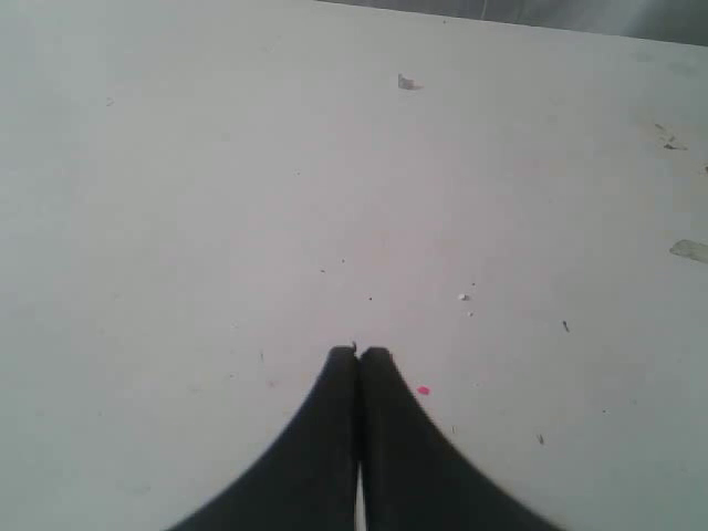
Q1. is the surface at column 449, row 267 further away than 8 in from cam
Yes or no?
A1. Yes.

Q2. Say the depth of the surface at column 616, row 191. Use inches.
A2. 15.9 in.

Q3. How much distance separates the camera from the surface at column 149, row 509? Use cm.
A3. 21.4 cm.

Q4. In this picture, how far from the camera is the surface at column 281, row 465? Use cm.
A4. 7.3 cm.

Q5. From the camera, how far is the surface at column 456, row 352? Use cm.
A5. 28.2 cm.

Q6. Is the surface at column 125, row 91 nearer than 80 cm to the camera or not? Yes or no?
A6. Yes.

